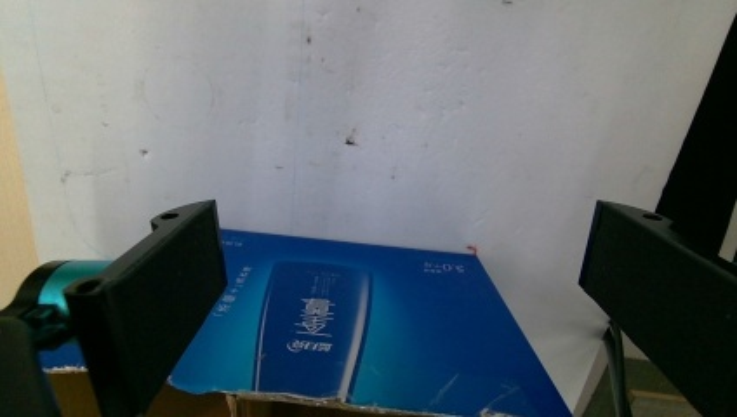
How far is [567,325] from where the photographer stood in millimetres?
342

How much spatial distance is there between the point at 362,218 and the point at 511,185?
0.120 metres

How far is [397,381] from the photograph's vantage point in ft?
0.570

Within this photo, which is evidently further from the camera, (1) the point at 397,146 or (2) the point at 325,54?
(1) the point at 397,146

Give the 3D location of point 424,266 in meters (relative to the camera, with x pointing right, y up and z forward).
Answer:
(0.042, -0.043, 0.283)

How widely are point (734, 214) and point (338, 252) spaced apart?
1.122 ft

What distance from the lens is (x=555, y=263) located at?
32.0 cm

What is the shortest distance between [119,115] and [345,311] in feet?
0.712

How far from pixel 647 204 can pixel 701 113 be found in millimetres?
75

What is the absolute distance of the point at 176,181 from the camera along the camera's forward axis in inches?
11.37

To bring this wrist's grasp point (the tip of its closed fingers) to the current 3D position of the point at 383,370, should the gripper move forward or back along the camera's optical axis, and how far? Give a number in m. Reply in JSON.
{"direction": "forward", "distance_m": 0.067}

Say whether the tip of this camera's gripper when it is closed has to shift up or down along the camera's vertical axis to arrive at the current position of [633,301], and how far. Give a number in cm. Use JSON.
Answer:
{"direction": "down", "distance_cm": 1.9}

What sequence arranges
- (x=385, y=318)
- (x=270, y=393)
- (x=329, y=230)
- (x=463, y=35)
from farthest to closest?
(x=329, y=230) → (x=463, y=35) → (x=385, y=318) → (x=270, y=393)

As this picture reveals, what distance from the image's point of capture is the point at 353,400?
0.529ft

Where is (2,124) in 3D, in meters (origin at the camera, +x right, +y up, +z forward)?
(-0.266, 0.061, 0.272)

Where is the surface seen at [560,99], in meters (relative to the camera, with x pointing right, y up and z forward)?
(0.141, 0.080, 0.276)

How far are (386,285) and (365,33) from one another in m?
0.171

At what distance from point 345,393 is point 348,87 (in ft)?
0.647

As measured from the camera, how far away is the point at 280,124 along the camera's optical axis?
0.907 ft

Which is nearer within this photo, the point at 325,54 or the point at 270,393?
the point at 270,393

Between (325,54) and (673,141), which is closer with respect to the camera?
(325,54)

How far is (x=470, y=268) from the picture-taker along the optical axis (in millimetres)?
288

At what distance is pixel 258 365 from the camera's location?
0.173 metres

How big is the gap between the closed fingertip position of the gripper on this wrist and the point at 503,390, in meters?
0.119

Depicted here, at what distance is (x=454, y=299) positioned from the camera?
24.5 cm

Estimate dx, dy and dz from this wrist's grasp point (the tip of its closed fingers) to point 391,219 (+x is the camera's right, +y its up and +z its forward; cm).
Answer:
(0.9, -0.7, 19.1)

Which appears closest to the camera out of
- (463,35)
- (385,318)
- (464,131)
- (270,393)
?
(270,393)
